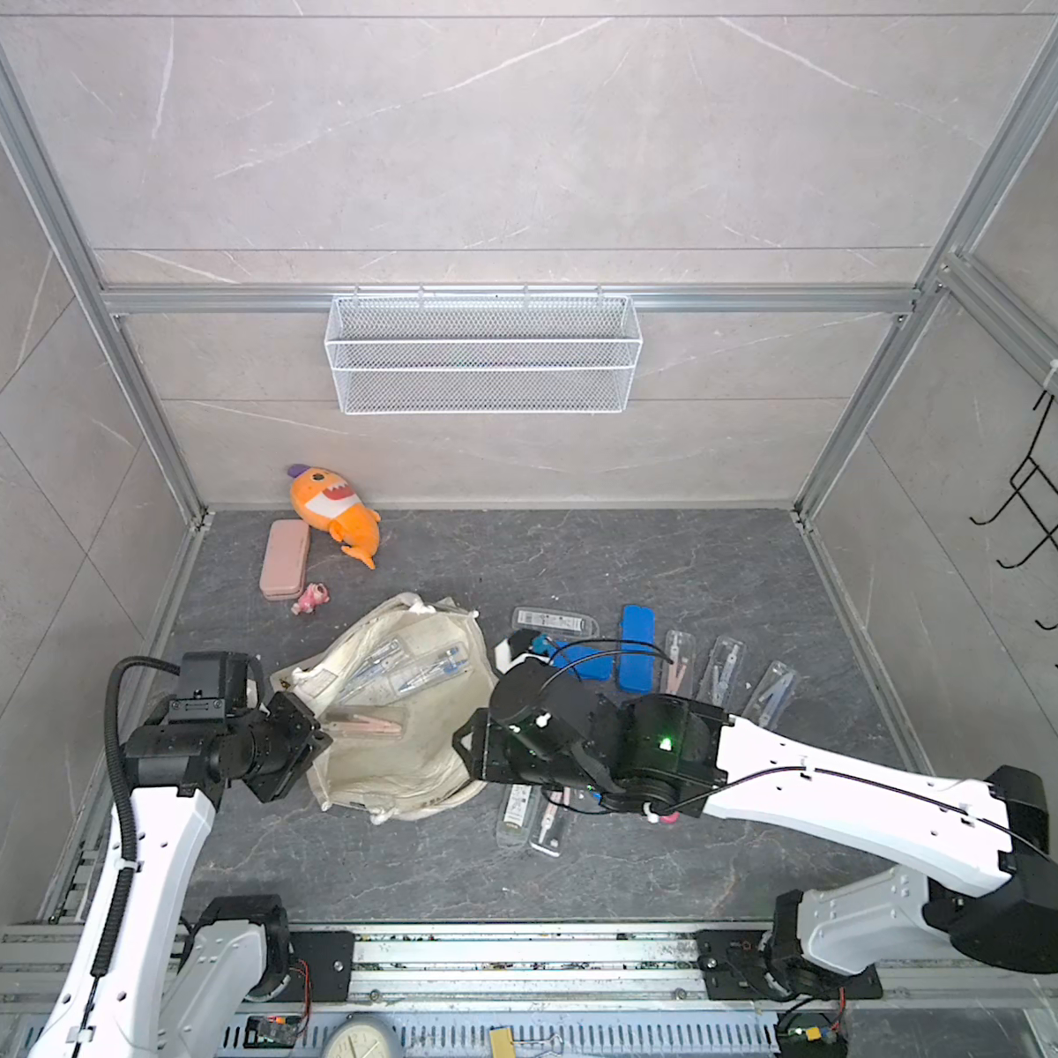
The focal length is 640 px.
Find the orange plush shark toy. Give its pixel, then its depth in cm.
(324, 501), 112.9 cm
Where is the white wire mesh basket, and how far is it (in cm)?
(475, 361), 90.1 cm
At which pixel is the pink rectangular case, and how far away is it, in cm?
(285, 558), 112.6 cm
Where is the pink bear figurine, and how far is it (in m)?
(314, 595), 1.072 m
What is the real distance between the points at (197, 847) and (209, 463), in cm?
84.9
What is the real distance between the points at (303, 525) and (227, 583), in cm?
16.5
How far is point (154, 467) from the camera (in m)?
1.141
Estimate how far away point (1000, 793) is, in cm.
42.8
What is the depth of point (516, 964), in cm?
76.4
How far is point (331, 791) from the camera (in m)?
0.745
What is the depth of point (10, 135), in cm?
76.3
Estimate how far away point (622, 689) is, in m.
0.982
